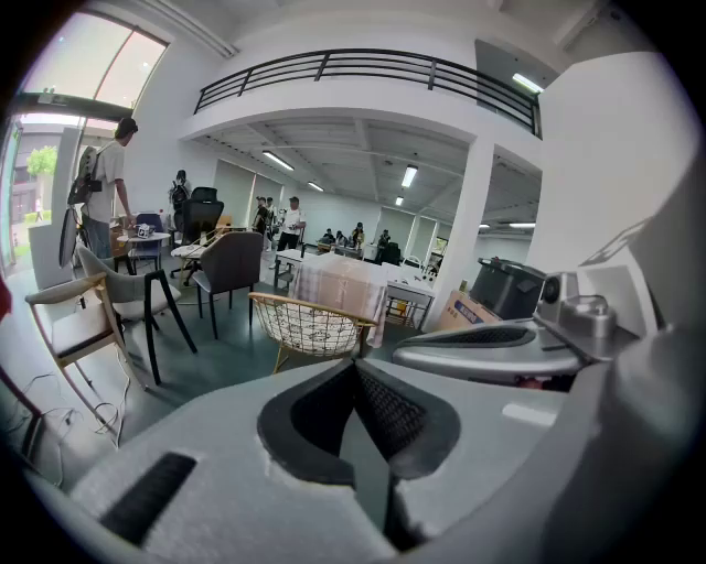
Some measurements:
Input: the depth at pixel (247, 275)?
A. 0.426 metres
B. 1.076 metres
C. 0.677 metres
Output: B
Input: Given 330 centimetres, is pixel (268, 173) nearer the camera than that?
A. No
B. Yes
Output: A
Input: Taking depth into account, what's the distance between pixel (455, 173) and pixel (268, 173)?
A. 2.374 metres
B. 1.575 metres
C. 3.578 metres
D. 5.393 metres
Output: D
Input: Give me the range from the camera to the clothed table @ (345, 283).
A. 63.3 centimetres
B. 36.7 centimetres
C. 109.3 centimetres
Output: C
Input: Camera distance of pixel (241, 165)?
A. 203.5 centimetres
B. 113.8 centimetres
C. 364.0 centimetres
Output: C
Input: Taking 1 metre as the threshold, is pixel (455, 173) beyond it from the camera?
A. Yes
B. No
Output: A
